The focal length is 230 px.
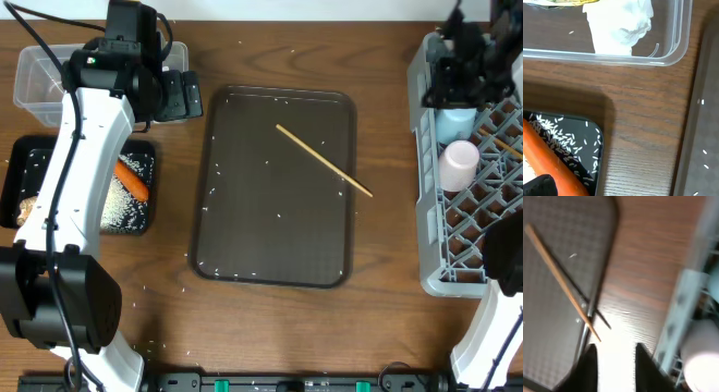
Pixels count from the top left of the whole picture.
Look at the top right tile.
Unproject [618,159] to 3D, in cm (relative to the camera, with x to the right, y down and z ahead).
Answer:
(-0.2, 7.3, 28.1)

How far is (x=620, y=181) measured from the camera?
28.1 centimetres

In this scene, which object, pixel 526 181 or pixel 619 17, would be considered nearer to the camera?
pixel 619 17

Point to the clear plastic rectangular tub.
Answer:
(673, 16)

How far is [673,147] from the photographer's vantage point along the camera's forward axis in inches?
10.78

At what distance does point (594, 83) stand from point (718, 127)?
15.5 cm

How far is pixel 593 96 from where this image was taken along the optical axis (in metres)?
0.283

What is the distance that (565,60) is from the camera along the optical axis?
0.285 m

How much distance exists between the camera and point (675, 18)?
27.0 cm

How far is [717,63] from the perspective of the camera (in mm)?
264

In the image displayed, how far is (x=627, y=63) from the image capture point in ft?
0.909

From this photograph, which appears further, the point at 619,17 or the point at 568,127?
the point at 568,127

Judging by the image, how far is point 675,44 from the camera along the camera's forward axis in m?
0.271

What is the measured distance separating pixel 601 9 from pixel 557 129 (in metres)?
0.142

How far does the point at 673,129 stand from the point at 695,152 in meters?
0.039

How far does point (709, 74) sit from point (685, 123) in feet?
0.215

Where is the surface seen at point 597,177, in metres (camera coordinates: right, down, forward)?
(-0.026, 0.093, 0.281)
